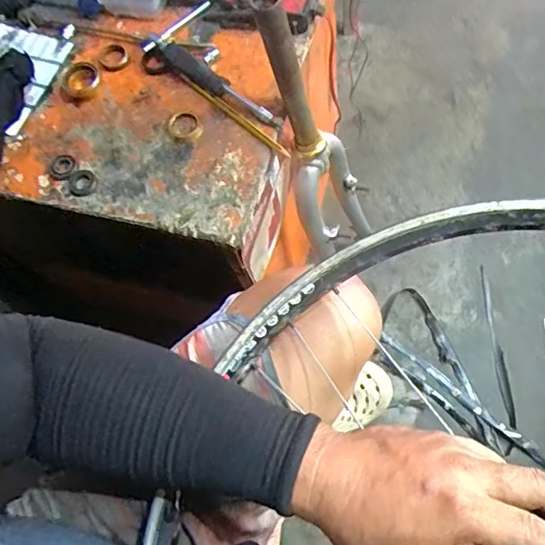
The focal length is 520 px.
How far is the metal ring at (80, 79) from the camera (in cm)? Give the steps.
Edge pixels: (61, 81), (100, 81)
True size ≈ 4.5 cm
Size in the image = 100 − 61 = 39 px
Depth = focal length × true size ÷ size in the image = 520 × 4.5 ÷ 39 = 60.0 cm
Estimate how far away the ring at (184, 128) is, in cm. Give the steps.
Edge pixels: (167, 127), (202, 127)
True size ≈ 4.0 cm
Size in the image = 202 − 167 = 35 px
Depth = focal length × true size ÷ size in the image = 520 × 4.0 ÷ 35 = 59.4 cm
